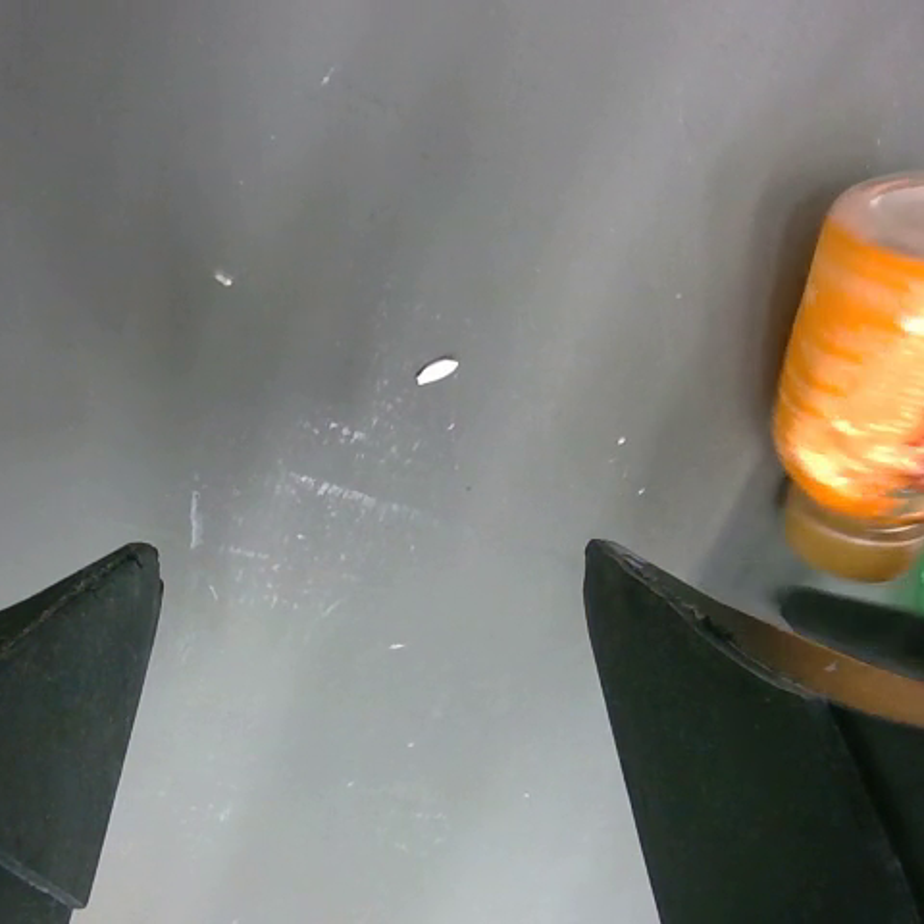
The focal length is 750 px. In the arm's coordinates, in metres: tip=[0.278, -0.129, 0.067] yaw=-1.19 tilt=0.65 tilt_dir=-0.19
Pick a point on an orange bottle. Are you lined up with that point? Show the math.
Orange bottle: at (874, 389)
Where the gripper would land if it went straight down: (292, 475)
Offset right in the image ≈ 0.152 m
Offset up in the image ≈ 0.018 m
Image right, in the arm's axes = (cos(yaw), sin(yaw)) = (cos(-1.19), sin(-1.19)) = (0.372, -0.928)
Image up, in the arm's axes = (-sin(yaw), cos(yaw)) = (0.928, 0.372)
Move = offset right × image right + offset up × image up = 0.152 × (0.372, -0.928) + 0.018 × (0.928, 0.372) = (0.073, -0.134) m
Target = tip + move = (0.278, -0.129) + (0.073, -0.134) = (0.351, -0.263) m
Length of the move = √(0.073² + (-0.134)²) = 0.153 m
Lined up (within 0.02 m)? 0.153 ≥ 0.02, so no
